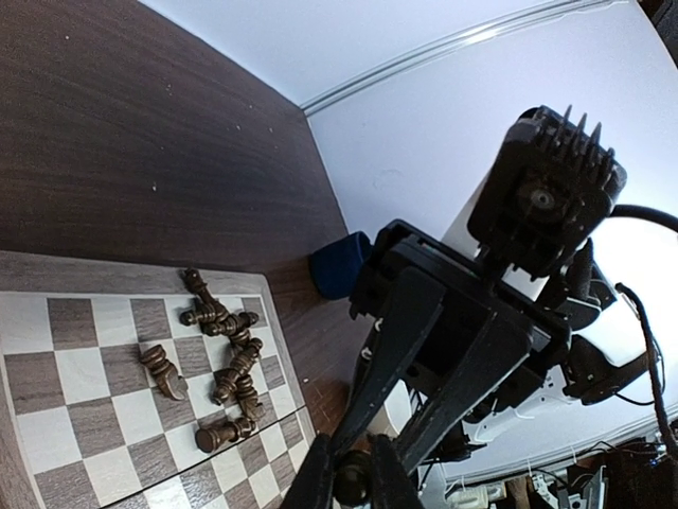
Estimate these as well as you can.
distance from camera to point (486,30)? 689 mm.
Check if point (602,193) is closer to camera than point (193,116). Return a boolean. True
i need the depth for point (492,484) 726 mm.
In this image, which is closer: point (234,189) or point (38,312)? Point (38,312).
Is point (422,481) less than 300 mm out from the lens? Return a boolean. False
